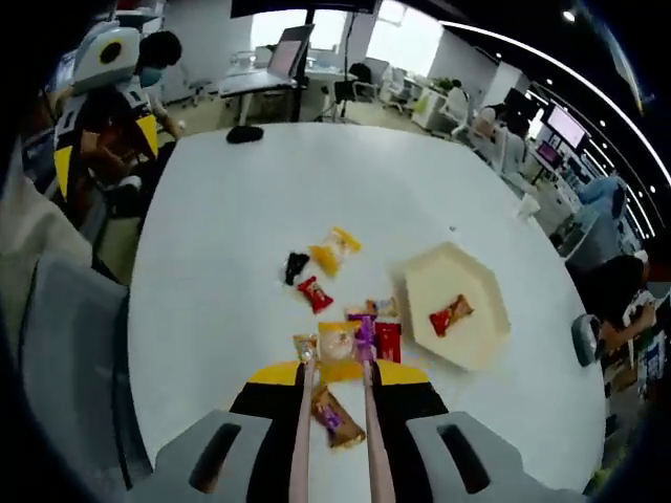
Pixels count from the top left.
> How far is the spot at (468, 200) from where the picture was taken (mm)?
520 millimetres
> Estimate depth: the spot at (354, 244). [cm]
33.2 centimetres
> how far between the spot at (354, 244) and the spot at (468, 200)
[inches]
15.9 inches
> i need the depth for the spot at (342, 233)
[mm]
334 millimetres
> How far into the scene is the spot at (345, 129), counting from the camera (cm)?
61.4 centimetres
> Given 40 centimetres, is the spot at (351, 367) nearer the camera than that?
yes
